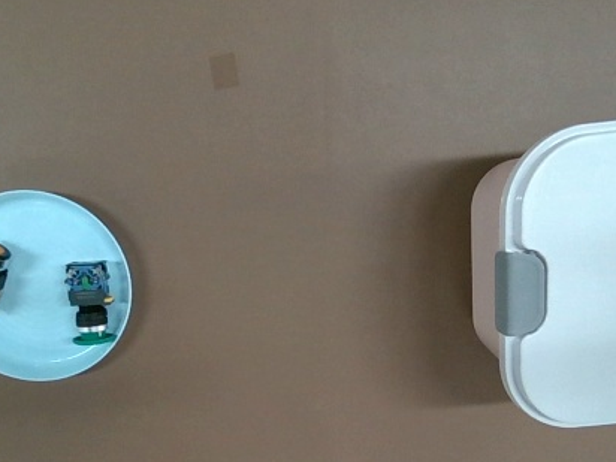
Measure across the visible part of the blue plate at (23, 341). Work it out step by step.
Actual size ≈ 18.4 cm
Edges: (32, 190), (32, 380)
Size in pixels = 380 − 190 = 190 px
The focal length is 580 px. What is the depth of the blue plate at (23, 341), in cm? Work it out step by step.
Depth = focal length × actual size / size in pixels = 580 × 18.4 / 190 = 56.2 cm
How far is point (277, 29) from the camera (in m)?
0.524
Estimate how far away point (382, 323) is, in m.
0.592
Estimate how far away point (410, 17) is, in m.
0.527
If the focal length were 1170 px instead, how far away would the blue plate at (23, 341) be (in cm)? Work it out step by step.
Depth = focal length × actual size / size in pixels = 1170 × 18.4 / 190 = 113.3 cm
